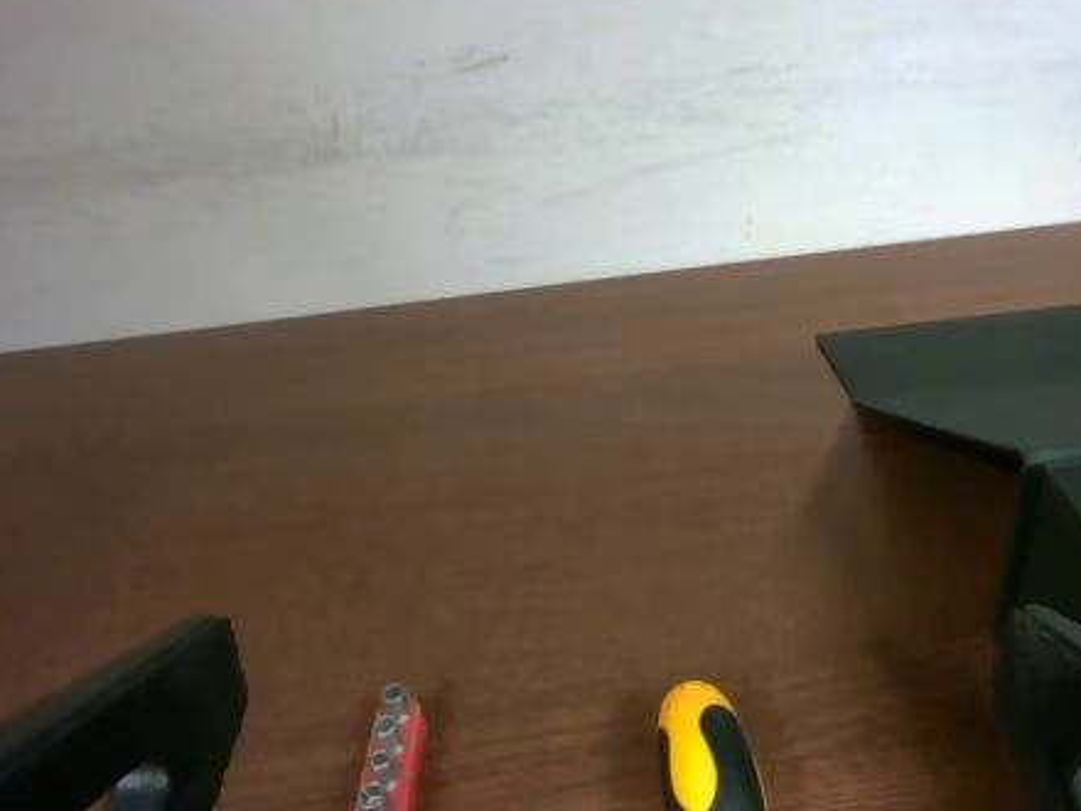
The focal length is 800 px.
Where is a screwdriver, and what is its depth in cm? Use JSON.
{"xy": [723, 758], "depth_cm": 23.7}
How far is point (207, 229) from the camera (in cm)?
59.8
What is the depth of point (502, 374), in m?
0.521
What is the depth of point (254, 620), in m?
0.347
